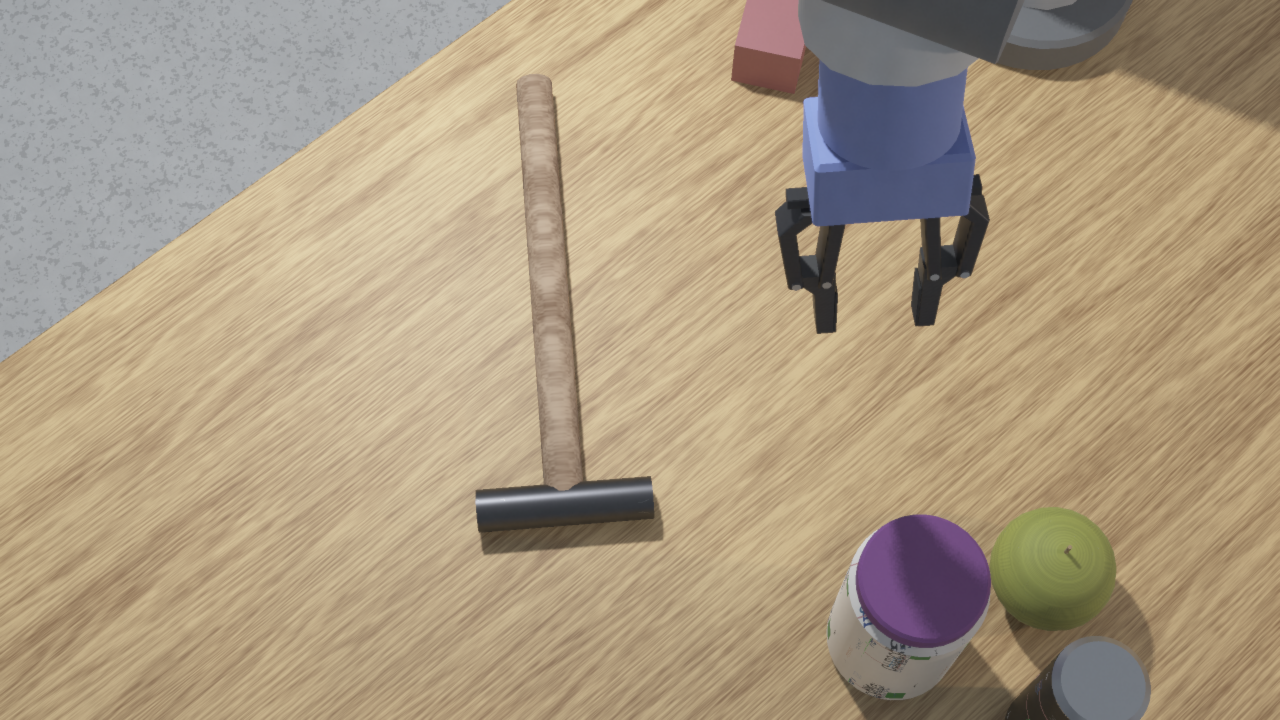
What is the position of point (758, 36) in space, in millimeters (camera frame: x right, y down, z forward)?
(81, -222, 1188)

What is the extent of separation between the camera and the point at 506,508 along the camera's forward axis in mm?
1071

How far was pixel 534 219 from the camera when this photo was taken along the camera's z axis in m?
1.153

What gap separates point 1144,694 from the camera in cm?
92.0

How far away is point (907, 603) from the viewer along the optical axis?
36.87 inches

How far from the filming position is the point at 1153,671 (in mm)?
1061

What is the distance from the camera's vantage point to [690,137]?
1.207 metres

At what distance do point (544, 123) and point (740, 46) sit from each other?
14.4cm

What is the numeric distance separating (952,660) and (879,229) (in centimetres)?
32.6

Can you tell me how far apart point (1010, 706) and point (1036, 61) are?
45.7 cm

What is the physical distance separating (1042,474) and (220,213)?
1.887 ft

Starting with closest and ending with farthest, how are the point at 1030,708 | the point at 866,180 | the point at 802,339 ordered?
the point at 866,180, the point at 1030,708, the point at 802,339

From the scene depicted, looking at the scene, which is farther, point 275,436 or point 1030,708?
point 275,436

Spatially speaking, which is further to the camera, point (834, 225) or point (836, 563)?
point (836, 563)

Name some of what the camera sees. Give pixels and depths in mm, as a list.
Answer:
- jar [908, 606]: 936 mm

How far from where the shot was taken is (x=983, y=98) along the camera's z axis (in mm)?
1222

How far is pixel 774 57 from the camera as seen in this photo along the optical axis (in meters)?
1.187

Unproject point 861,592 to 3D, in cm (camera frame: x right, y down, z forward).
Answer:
(12.0, 12.6, 94.0)
